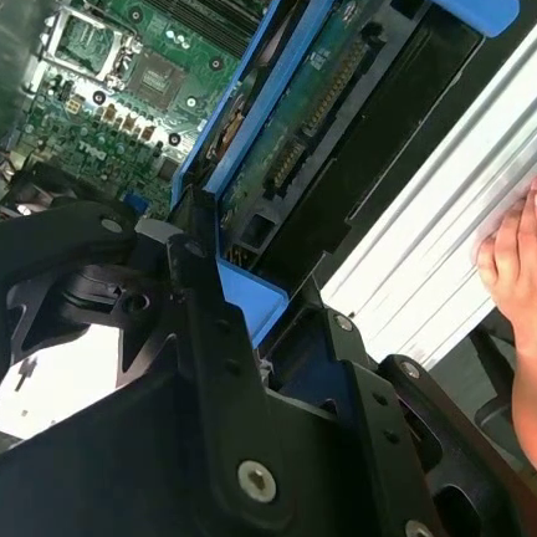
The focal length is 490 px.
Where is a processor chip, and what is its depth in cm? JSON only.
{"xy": [156, 82], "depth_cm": 42.4}
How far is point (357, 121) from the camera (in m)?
0.117
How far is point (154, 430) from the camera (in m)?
0.075
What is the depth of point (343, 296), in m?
0.561
